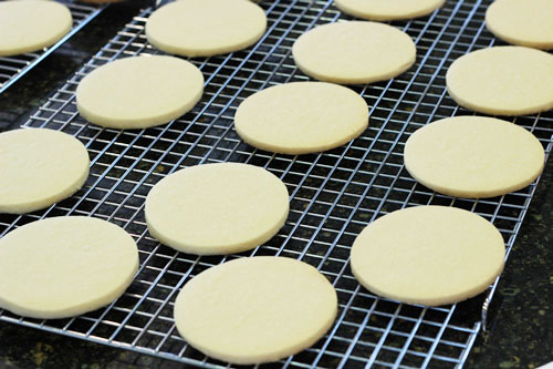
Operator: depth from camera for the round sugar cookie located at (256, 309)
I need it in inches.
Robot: 24.8
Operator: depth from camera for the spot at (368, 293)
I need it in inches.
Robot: 25.8
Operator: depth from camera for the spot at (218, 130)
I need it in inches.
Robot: 30.8
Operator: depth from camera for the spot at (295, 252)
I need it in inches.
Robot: 26.9
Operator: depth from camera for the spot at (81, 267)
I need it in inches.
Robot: 26.0
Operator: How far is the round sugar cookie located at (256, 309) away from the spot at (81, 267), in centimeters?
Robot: 9.2
